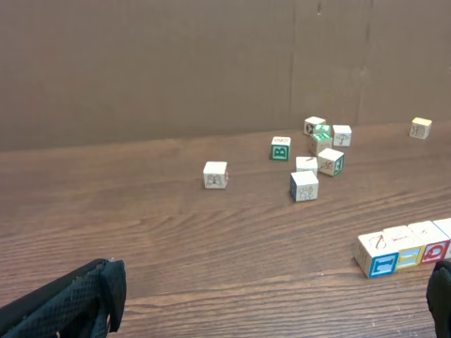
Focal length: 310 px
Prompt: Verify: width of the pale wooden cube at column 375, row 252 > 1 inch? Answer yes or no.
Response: Yes

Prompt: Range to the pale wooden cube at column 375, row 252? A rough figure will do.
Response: 12 inches

